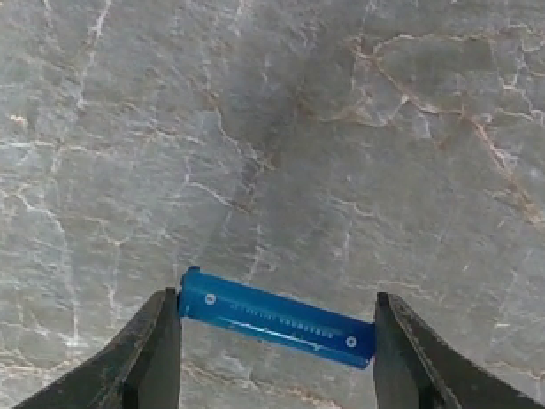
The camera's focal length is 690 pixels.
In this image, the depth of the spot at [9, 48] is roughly sixteen centimetres.
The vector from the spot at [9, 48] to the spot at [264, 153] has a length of six centimetres.
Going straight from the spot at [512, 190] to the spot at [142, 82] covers ten centimetres.
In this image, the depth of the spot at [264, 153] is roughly eighteen centimetres.
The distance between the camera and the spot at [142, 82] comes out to seventeen centimetres.
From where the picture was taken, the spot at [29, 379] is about eighteen centimetres away.
